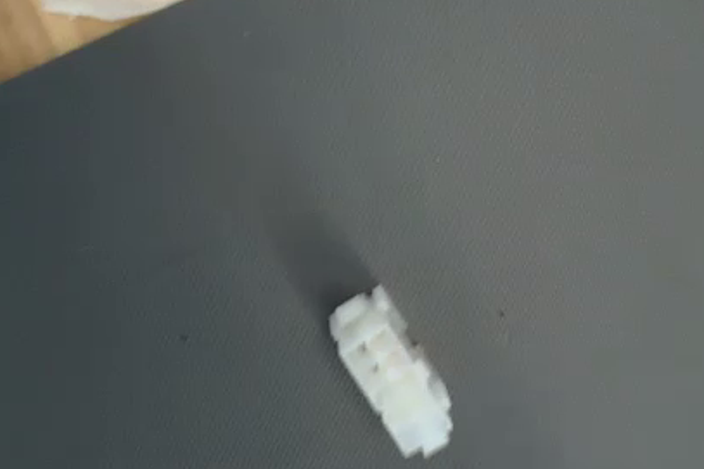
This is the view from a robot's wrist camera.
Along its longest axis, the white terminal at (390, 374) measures 3.2 cm.
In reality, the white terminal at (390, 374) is 1.4 cm wide.
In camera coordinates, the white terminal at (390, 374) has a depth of 19.1 cm.
